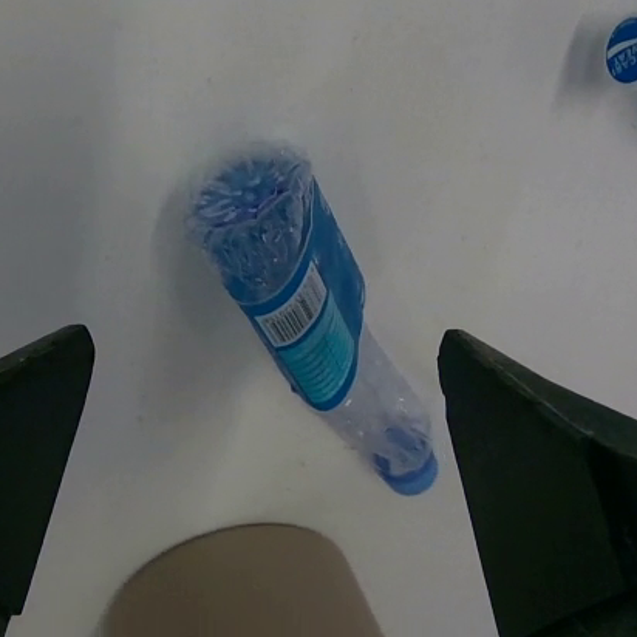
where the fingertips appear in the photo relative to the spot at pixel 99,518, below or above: above
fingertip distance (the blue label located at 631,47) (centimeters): 19
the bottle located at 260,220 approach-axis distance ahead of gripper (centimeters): 6
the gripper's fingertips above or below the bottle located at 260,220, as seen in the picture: below
